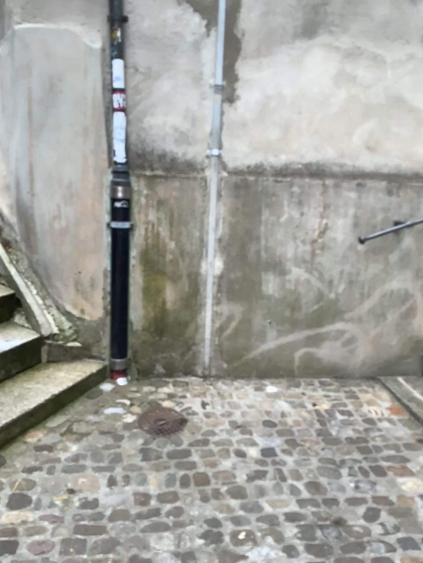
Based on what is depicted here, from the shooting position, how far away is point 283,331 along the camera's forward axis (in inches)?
123

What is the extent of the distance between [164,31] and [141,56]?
19 cm

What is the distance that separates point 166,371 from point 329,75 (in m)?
2.09

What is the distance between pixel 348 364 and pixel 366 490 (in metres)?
1.11

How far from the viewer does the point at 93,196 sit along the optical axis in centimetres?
284

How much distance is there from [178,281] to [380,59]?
1849 millimetres

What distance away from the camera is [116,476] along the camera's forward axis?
2.16 m

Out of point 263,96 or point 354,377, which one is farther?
point 354,377

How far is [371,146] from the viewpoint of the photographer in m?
3.03

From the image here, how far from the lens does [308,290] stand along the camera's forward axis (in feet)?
10.2

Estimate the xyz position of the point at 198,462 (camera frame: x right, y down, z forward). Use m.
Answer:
(-0.06, 0.86, 2.30)

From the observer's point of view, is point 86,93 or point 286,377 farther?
point 286,377

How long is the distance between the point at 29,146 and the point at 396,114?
226 centimetres

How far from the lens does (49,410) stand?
2.59 metres

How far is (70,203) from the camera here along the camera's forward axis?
285cm

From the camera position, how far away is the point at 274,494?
2.14 metres

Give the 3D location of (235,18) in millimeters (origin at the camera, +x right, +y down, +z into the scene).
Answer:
(140, -1533, 2779)

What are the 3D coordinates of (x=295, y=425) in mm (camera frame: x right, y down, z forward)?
(458, 790, 2651)

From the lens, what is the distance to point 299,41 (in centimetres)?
285

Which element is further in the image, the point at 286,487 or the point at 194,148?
the point at 194,148

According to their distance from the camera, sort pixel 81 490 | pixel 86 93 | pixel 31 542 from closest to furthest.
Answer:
pixel 31 542 → pixel 81 490 → pixel 86 93

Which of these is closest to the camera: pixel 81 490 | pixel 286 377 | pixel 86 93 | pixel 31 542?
pixel 31 542

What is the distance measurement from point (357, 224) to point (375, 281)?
400 millimetres
